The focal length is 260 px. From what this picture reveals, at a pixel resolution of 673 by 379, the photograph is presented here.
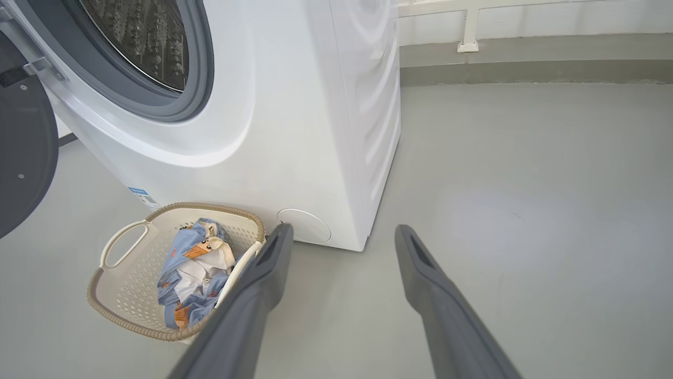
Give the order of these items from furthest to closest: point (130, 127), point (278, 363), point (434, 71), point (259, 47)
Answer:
1. point (434, 71)
2. point (130, 127)
3. point (278, 363)
4. point (259, 47)

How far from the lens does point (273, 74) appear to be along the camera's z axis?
0.878ft

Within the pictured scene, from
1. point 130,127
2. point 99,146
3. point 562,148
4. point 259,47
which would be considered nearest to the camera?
point 259,47

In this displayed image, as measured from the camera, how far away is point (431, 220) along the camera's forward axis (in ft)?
1.70

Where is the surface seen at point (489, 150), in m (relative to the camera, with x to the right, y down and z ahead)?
(0.375, -0.091, 0.628)

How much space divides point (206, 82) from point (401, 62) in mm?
821

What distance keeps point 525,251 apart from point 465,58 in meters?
0.72

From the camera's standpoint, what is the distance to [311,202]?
0.41m

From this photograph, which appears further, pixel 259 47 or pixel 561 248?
pixel 561 248

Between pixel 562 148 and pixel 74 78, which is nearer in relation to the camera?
pixel 74 78

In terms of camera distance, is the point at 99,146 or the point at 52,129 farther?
the point at 99,146

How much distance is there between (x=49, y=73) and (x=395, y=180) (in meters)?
0.67

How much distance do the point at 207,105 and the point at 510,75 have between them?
911 mm

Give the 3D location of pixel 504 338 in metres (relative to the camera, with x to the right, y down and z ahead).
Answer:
(0.234, 0.207, 0.350)

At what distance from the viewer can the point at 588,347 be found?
1.049ft

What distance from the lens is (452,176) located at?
1.947ft

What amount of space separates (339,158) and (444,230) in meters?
0.29

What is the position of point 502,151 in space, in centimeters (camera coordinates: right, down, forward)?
(40.2, -8.8, 61.8)

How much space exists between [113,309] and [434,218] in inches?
22.87

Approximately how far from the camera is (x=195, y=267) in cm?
45.0

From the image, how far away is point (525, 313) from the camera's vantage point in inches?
14.41

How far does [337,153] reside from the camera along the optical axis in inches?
12.52

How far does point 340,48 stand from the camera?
0.940 ft
